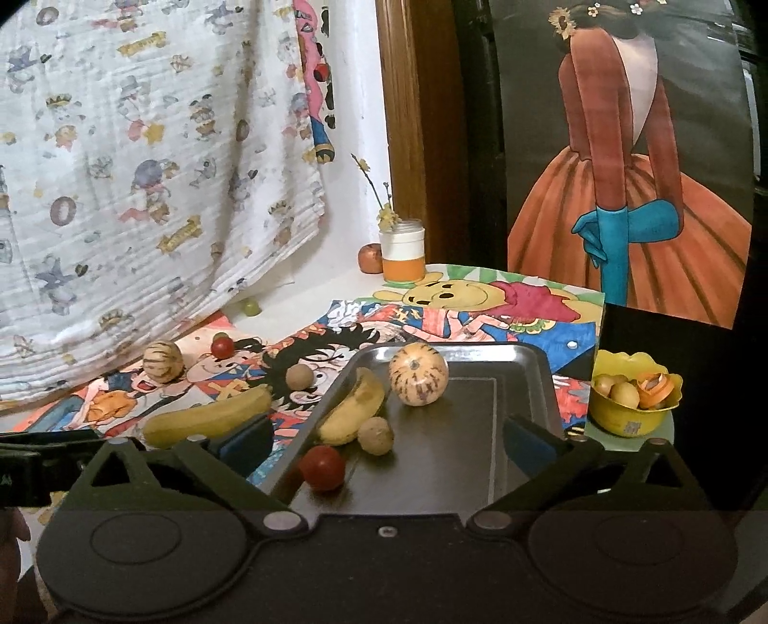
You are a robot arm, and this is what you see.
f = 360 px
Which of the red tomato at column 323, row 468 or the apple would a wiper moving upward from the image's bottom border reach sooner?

the red tomato

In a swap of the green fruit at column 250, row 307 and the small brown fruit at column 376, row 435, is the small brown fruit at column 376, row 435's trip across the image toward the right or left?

left

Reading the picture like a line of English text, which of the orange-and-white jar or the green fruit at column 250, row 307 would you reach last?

the orange-and-white jar

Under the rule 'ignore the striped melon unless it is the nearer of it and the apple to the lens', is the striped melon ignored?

no

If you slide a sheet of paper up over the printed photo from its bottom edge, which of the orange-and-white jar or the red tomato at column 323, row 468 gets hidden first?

the red tomato

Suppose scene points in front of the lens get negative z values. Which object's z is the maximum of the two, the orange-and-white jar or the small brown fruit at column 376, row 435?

the small brown fruit

